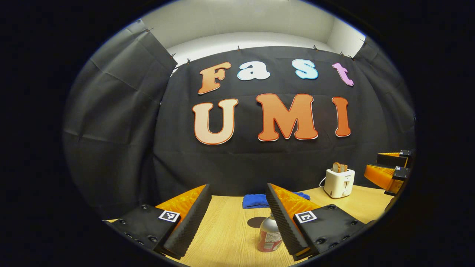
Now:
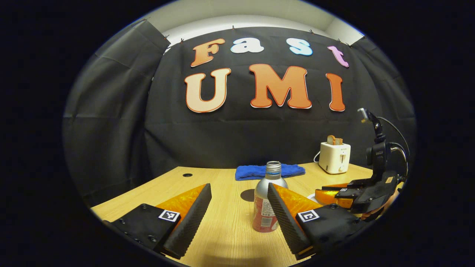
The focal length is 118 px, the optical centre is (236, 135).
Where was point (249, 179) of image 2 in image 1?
[255, 207]
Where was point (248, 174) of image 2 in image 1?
[254, 203]
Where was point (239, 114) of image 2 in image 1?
[247, 148]
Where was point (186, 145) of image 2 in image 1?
[195, 173]
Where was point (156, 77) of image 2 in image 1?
[164, 102]
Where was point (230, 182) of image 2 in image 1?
[237, 210]
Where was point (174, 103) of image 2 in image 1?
[182, 131]
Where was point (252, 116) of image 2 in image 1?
[260, 149]
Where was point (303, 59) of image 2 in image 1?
[309, 84]
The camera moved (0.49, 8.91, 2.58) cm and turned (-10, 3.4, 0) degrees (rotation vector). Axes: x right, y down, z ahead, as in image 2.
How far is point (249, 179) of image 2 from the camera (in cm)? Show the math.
In image 1: (255, 207)
Lens distortion: too large to triangulate
Estimated depth ≈ 53.6 cm
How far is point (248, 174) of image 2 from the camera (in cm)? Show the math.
In image 1: (254, 203)
Lens distortion: too large to triangulate
Estimated depth ≈ 55.5 cm
